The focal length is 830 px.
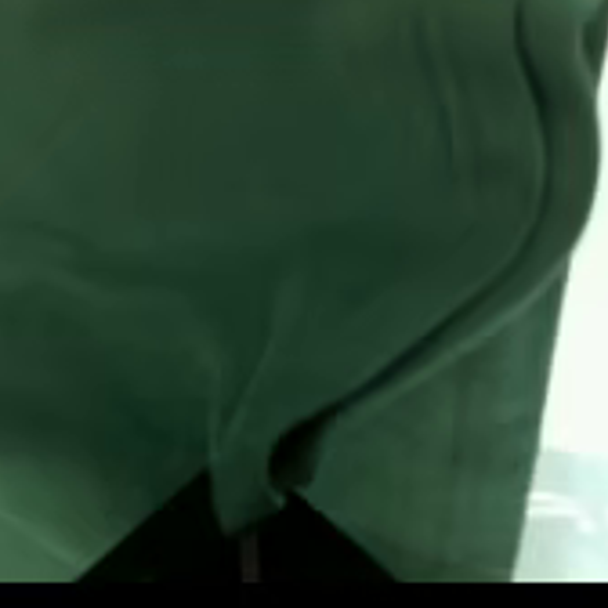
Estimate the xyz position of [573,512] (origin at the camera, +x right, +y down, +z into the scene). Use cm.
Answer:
(7.1, 5.6, 22.8)

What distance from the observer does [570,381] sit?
212 millimetres

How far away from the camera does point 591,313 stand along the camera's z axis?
0.20m

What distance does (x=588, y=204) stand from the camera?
190 mm

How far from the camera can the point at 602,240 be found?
0.19m

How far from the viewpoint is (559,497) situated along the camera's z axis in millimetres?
227

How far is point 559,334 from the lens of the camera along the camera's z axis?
208 mm

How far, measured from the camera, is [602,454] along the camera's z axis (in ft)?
0.71

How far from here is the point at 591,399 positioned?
8.35 inches

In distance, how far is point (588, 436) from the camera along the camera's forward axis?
0.22 meters
